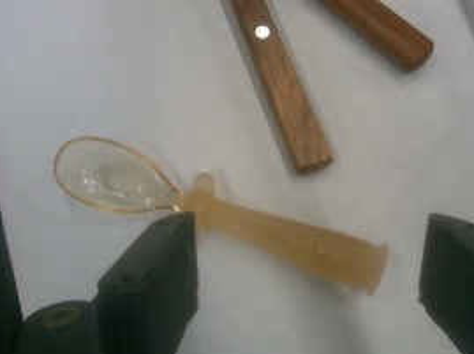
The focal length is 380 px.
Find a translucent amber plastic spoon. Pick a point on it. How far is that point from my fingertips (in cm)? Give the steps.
Where the fingertips would meet: at (304, 233), depth ~ 11.2 cm
Translucent amber plastic spoon: at (108, 173), depth ~ 15.9 cm
Forward = object depth - fingertip depth = 15.9 - 11.2 = 4.7 cm
Right of the fingertips ~ -7.8 cm
Down from the fingertips ~ -2.2 cm
Straight-line distance = sqrt(forward**2 + right**2 + down**2) = sqrt(4.7**2 + (-7.8)**2 + (-2.2)**2) = 9.4 cm
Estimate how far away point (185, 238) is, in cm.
9.0
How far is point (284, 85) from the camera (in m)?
0.155
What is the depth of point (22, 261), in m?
0.153
